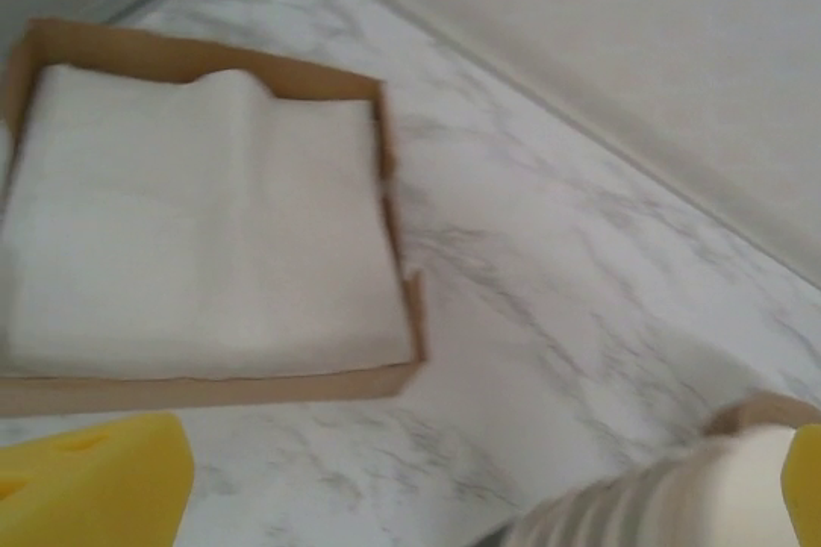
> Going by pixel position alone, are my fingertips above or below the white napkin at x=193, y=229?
below
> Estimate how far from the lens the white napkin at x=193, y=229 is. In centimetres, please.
32.6
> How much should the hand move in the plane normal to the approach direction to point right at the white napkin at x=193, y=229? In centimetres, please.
left 16.5 / down 7.0
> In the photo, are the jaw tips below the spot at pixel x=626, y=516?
no
